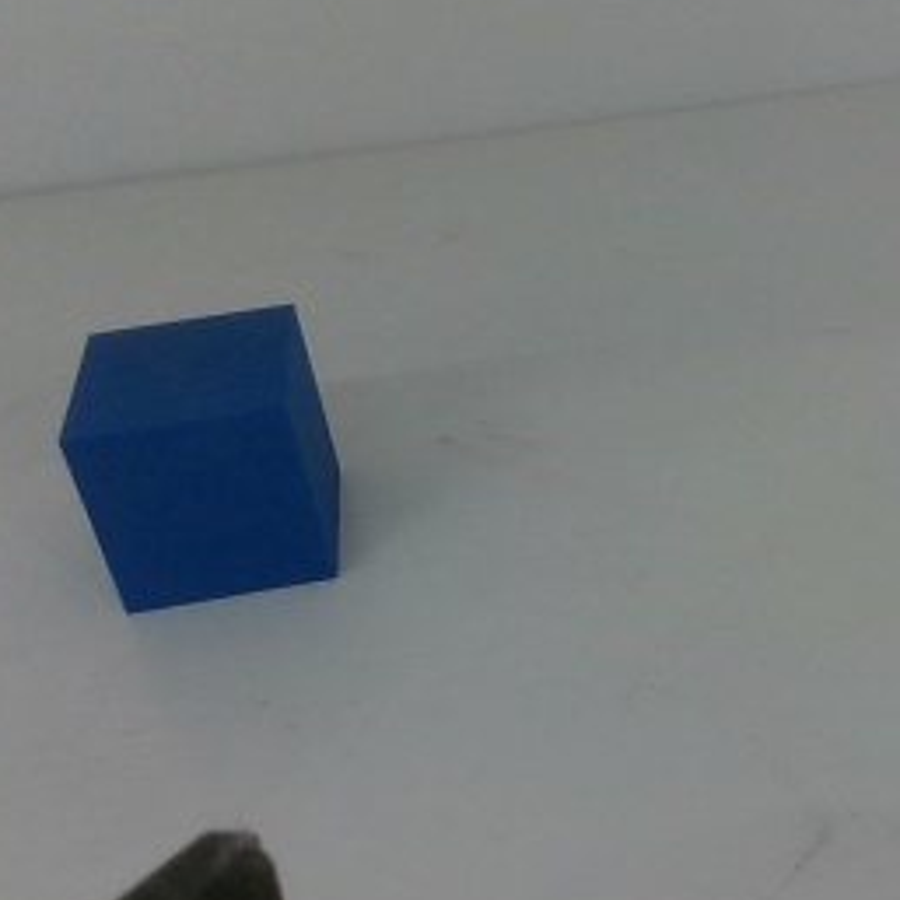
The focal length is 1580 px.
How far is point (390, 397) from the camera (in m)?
0.46
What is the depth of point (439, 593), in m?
0.38
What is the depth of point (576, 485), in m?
0.41
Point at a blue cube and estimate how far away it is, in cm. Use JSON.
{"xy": [208, 460], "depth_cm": 36.3}
